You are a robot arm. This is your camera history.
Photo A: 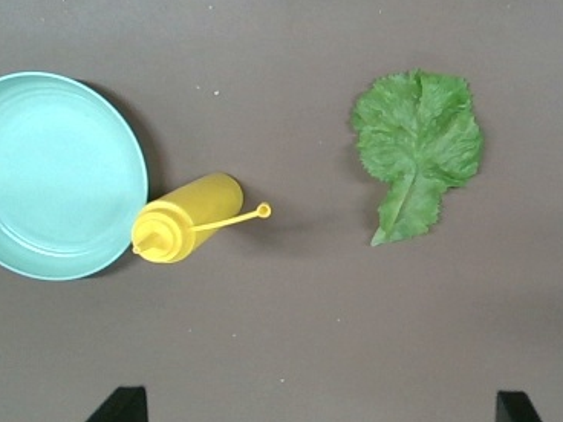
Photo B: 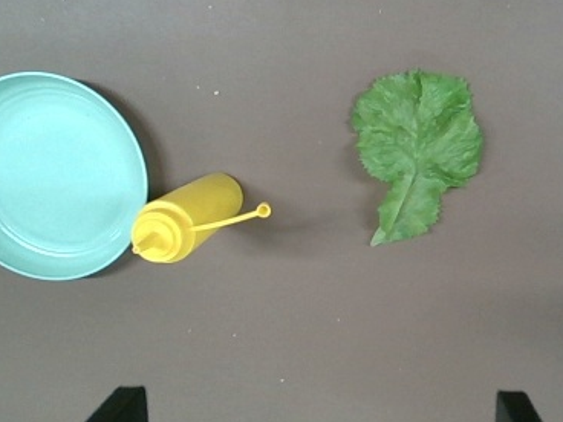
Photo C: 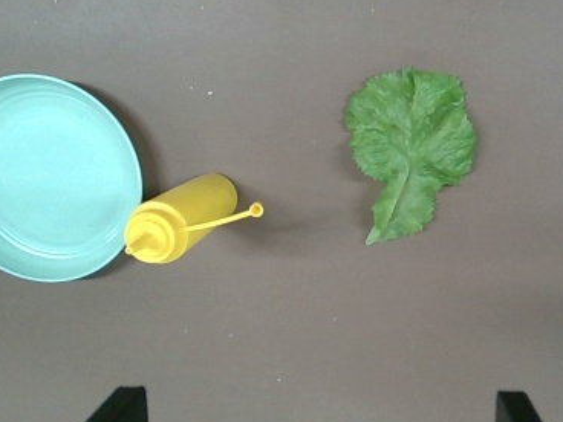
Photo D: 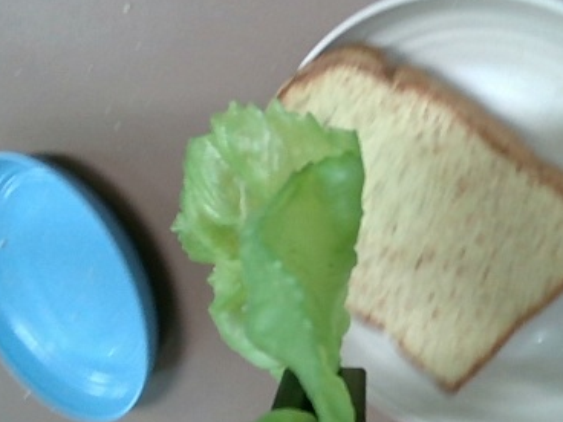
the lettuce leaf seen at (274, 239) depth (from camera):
132mm.
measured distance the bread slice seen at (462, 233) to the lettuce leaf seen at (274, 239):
124mm.
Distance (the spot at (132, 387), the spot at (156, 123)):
179mm.
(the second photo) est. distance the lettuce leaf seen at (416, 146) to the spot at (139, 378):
375mm.
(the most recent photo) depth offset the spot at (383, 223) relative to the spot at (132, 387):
-165mm.
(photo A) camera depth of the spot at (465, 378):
580mm.
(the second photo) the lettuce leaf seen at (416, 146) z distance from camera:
525mm.
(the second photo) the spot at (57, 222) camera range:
618mm.
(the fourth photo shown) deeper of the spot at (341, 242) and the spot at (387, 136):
The spot at (387, 136).
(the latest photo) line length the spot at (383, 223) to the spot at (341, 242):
113mm.
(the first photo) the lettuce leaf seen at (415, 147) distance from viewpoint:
525mm.
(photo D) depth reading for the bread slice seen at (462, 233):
232mm.
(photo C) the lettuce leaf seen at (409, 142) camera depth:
527mm.
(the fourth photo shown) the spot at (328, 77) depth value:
232mm.
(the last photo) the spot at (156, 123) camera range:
355mm.
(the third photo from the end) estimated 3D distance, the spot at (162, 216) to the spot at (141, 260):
190mm.
